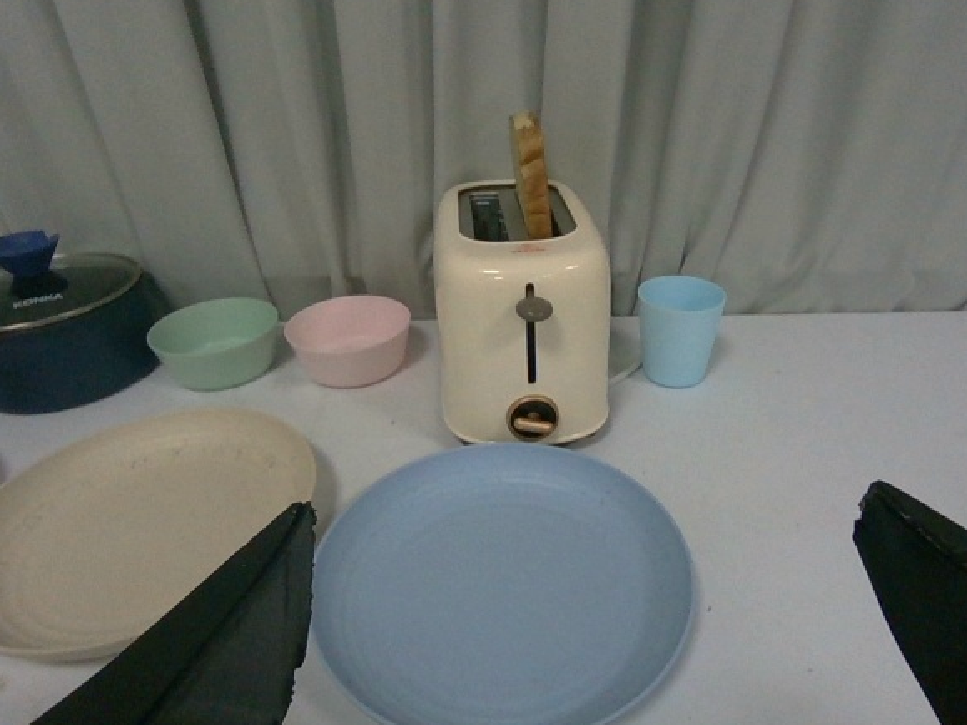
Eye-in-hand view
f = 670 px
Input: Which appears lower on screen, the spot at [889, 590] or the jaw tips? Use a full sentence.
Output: In the shot, the spot at [889, 590] appears lower than the jaw tips.
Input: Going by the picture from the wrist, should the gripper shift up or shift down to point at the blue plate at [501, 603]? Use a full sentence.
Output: The gripper, to aim squarely at the blue plate at [501, 603], must move in the image down.
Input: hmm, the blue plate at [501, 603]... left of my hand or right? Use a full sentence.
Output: The lateral correction needed for the blue plate at [501, 603] is to the left.
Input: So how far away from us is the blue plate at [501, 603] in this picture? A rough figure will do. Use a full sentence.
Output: The blue plate at [501, 603] lies at roughly 0.40 meters from the camera.
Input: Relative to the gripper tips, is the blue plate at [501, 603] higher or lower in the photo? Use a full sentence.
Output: In the photo, the blue plate at [501, 603] appears lower than the gripper tips.
